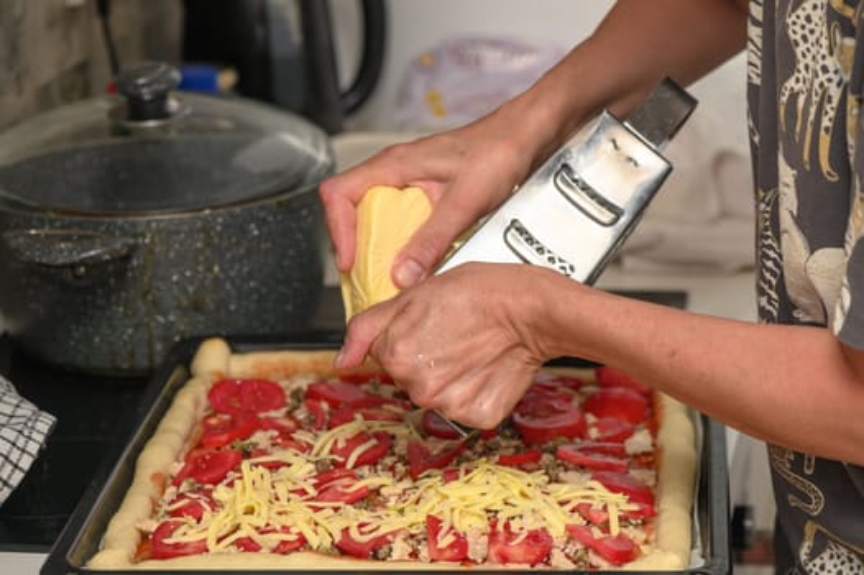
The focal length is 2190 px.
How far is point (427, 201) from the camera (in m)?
1.427
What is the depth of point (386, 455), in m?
1.428
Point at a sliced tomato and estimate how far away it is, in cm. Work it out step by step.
Pixel: (245, 396)
Edges: (207, 396), (284, 395)
Size in the image = √((284 - 207)² + (396 - 395)²) = 77 px
Real size ≈ 5.3 cm
Distance = focal length · real size / size in the image = 2190 · 5.3 / 77 = 150.7 cm
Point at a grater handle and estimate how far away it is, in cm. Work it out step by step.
Pixel: (662, 114)
Edges: (641, 137), (684, 91)
Size in the image = √((684 - 641)² + (137 - 91)²) = 63 px
Real size ≈ 3.9 cm
Distance = focal length · real size / size in the image = 2190 · 3.9 / 63 = 135.6 cm
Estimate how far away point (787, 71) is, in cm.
124.6
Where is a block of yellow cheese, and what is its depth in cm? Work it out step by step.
Pixel: (381, 243)
Edges: (347, 319), (404, 188)
Size in the image = √((404 - 347)² + (319 - 188)²) = 143 px
Real size ≈ 9.2 cm
Distance = focal length · real size / size in the image = 2190 · 9.2 / 143 = 140.9 cm
